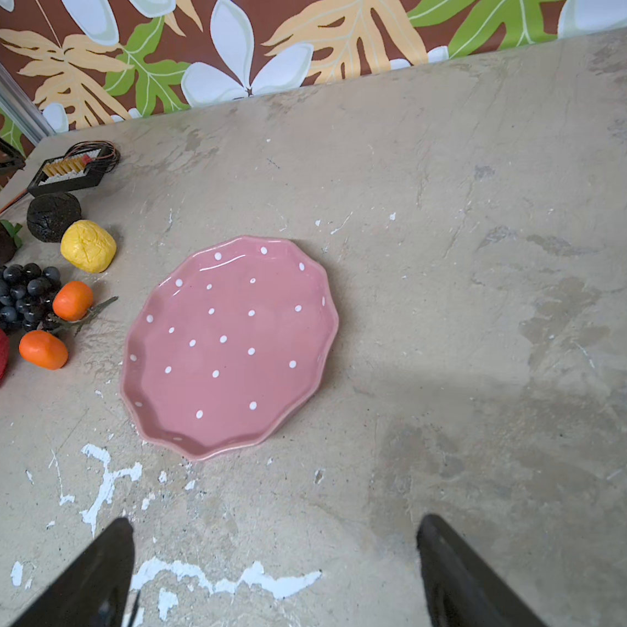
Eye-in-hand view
**Question:** Could you tell me how far to the left or right the pink dotted fruit bowl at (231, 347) is from the fingers?
**Answer:** 0.032 meters to the left

**Question:** Does the TCP fall short of the pink dotted fruit bowl after 0.52 meters along its heading? Write 1 for yes and 0 for no.
**Answer:** 0

